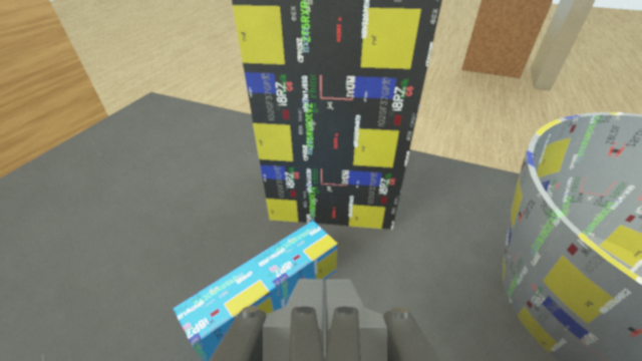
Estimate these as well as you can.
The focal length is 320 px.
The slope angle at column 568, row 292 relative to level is 79°.
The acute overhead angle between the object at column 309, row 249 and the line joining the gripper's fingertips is 40°.
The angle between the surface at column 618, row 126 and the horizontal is 84°.
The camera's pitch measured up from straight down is 48°.
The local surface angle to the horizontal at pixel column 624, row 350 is 78°.
